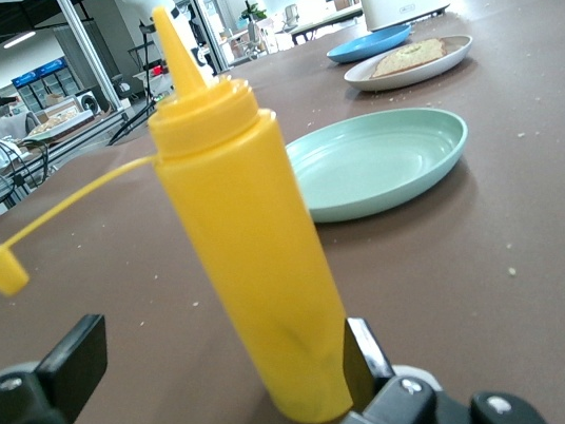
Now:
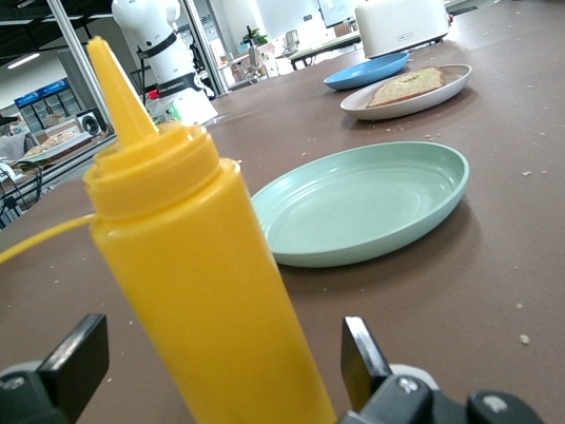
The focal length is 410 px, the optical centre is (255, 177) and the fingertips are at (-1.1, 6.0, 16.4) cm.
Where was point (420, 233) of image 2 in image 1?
[421, 189]
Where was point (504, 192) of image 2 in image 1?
[499, 152]
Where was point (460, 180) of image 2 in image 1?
[458, 142]
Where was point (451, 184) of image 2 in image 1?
[450, 145]
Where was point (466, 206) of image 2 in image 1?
[464, 164]
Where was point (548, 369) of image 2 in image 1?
[531, 293]
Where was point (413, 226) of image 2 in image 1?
[415, 182]
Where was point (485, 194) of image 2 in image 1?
[482, 154]
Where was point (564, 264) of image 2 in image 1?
[550, 211]
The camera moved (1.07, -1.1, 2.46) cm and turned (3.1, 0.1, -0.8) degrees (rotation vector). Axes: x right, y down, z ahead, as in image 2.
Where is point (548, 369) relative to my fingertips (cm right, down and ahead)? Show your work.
Match in image 1: (531, 293)
Lens distortion: small
Without the rotation = (531, 293) rotated by (-3.1, -0.1, 0.8) degrees = (533, 321)
Shift in y = 321 - 369 = -48 px
Pixels from centre = 321 - 177 = 144 px
Depth = (focal length × move down - pixels from centre × move ahead) / shift = (410 × (-1.1) - 144 × 2.46) / (-48) = (-451 - 354.24) / (-48) = -805.24 / (-48) = 16.8 cm
Right of the camera ≈ 12.2 cm
Down from the camera ≈ 8.0 cm
From the fingertips = (right, down, depth) - fingertips = (12.2, 8.0, 16.8) - (-1.1, 6.0, 16.4) = (13.3, 2.0, 0.4) cm
Is that point where the fingertips would close? no
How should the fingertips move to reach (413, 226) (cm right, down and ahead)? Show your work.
Match in image 1: (415, 182)
Lens distortion: small
Without the rotation = (415, 182) rotated by (-3.1, -0.1, 0.8) degrees = (414, 206)
Shift in y = 206 - 226 = -20 px
Pixels from centre = 206 - 177 = 29 px
Depth = (focal length × move down - pixels from centre × move ahead) / shift = (410 × (-1.1) - 29 × 2.46) / (-20) = (-451 - 71.34) / (-20) = -522.34 / (-20) = 26.1 cm
Right of the camera = (x - centre x) × depth / focal length = (413 - 255) × 26.1 / 410 = 10.1 cm
Down from the camera = (y - centre y) × depth / focal length = (226 - 177) × 26.1 / 410 = 3.1 cm
From the fingertips = (right, down, depth) - fingertips = (10.1, 3.1, 26.1) - (-1.1, 6.0, 16.4) = (11.2, -2.9, 9.7) cm
Is that point where the fingertips would close? no
